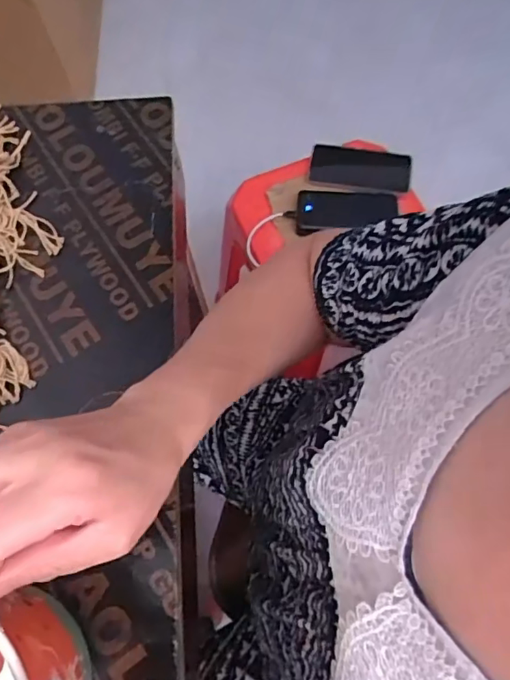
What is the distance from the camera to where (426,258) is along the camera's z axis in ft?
0.975

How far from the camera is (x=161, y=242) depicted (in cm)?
45.1

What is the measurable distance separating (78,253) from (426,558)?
353mm

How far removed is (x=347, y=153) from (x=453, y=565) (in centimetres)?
74.3

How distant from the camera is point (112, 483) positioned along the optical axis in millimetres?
234

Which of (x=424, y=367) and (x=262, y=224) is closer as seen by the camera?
(x=424, y=367)

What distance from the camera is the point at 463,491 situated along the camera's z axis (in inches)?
9.24

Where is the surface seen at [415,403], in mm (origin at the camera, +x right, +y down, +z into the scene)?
(84, 33, 273)

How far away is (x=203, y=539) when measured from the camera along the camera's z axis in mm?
1033

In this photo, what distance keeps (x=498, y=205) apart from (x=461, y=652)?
0.204 metres

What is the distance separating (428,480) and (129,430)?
0.149m

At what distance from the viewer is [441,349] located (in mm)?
270

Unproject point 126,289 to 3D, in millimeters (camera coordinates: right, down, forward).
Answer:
(-106, -41, 434)

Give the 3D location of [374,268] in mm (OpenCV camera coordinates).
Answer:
(76, -45, 335)

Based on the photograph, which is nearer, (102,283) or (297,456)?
(297,456)

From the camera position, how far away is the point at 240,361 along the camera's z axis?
1.146ft

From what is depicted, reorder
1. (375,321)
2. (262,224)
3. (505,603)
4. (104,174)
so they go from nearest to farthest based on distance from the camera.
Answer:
1. (505,603)
2. (375,321)
3. (104,174)
4. (262,224)

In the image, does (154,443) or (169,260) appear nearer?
(154,443)

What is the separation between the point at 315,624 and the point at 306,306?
8.14 inches

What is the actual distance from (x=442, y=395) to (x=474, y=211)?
96 mm

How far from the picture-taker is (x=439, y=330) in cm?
27.2

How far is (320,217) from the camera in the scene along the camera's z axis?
0.827 meters

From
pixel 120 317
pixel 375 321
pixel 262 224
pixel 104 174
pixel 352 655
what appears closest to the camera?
pixel 352 655
